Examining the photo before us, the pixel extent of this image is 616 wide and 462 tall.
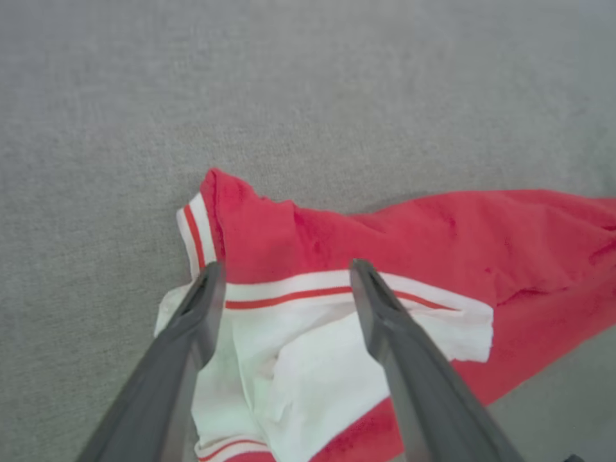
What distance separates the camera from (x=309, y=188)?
0.197 m

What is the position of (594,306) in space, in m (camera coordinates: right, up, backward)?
(0.216, -0.057, -0.240)

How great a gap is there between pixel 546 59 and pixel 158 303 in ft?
1.378

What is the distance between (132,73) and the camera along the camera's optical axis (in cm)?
18.7

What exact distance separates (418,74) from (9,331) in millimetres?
312

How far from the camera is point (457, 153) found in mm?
239

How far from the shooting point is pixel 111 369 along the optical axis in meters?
0.148

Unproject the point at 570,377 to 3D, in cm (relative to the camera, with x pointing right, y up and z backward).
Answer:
(20.1, -11.2, -24.3)

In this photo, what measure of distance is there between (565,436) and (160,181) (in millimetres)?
338

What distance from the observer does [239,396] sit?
0.476 ft

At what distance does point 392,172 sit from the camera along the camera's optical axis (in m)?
0.219

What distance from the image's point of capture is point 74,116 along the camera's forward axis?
17.1cm

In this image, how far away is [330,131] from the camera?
0.700 ft

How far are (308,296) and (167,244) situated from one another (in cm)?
8.1

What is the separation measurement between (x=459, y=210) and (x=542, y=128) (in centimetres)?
15.9

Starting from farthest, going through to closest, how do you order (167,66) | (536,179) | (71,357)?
(536,179) > (167,66) > (71,357)

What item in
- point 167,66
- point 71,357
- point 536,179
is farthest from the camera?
point 536,179

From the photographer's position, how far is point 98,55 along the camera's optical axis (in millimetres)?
185

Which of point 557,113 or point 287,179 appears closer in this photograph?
point 287,179

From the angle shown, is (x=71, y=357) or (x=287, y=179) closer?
(x=71, y=357)

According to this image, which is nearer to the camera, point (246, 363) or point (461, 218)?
point (246, 363)

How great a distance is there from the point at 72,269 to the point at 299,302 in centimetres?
11.7

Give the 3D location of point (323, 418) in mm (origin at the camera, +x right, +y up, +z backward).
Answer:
(7, -86, -146)
